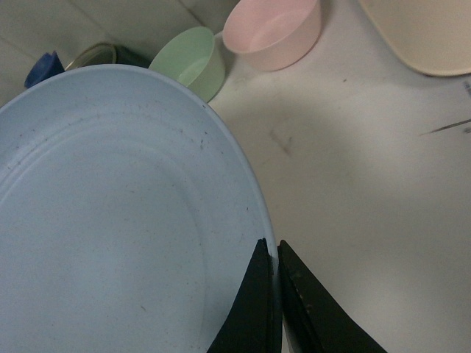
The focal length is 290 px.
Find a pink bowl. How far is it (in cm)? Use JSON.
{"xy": [272, 29], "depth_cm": 37.0}
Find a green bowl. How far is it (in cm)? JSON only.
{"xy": [188, 63], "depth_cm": 42.0}
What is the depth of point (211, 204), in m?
0.128
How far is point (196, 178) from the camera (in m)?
0.135
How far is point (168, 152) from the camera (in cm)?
14.5
